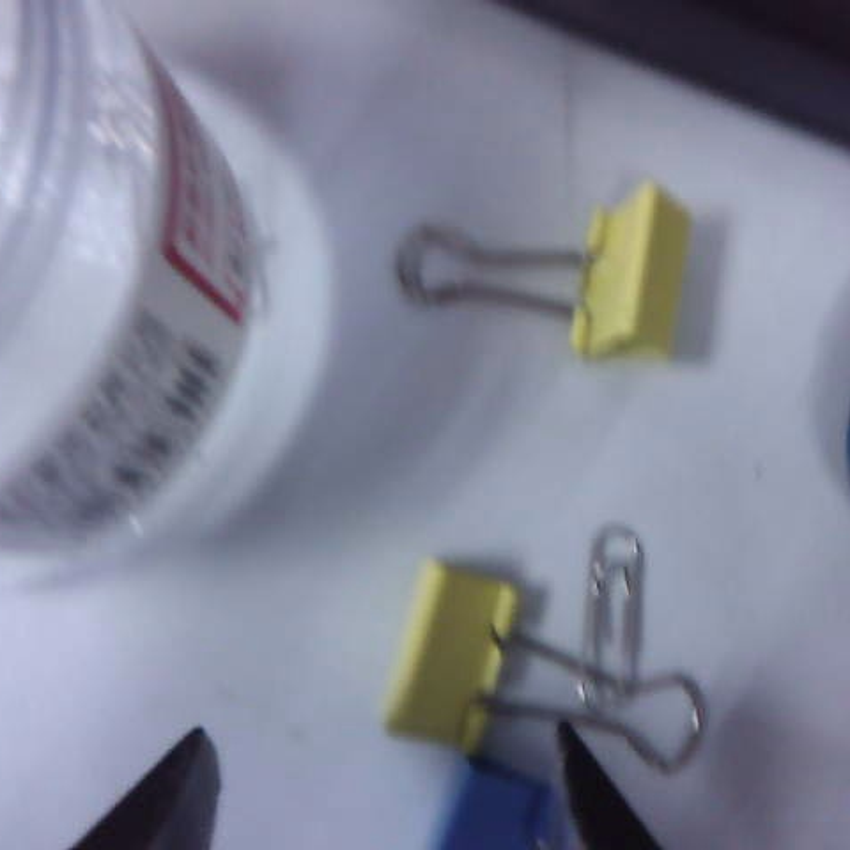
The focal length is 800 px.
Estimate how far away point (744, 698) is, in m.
0.125
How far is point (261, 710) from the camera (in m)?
0.132
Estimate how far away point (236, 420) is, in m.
0.142
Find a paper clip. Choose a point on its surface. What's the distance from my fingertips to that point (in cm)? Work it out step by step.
Where the fingertips would meet: pixel (390, 736), depth ≈ 9.6 cm
Paper clip: pixel (629, 264), depth ≈ 12.8 cm
Forward = object depth - fingertip depth = 12.8 - 9.6 = 3.2 cm
Right of the fingertips ≈ 3.5 cm
Down from the fingertips ≈ -6.2 cm
Straight-line distance = sqrt(forward^2 + right^2 + down^2) = sqrt(3.2^2 + 3.5^2 + (-6.2)^2) = 7.8 cm
